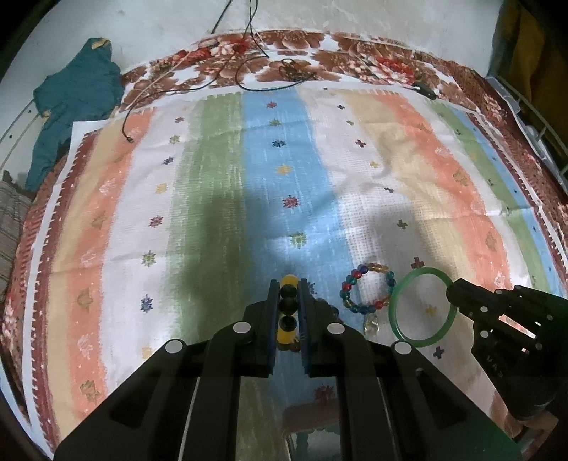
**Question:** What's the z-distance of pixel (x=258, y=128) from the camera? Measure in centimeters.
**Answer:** Close to 34.4 cm.

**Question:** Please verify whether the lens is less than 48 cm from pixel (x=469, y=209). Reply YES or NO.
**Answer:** YES

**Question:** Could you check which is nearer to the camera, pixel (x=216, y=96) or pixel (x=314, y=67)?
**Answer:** I'd say pixel (x=216, y=96).

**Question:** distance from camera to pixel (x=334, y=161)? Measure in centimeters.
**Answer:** The depth is 31.0 cm.

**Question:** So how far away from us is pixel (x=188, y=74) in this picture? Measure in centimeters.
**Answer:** About 45.6 cm.

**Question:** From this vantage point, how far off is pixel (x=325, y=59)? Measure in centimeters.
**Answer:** Approximately 48.9 cm.

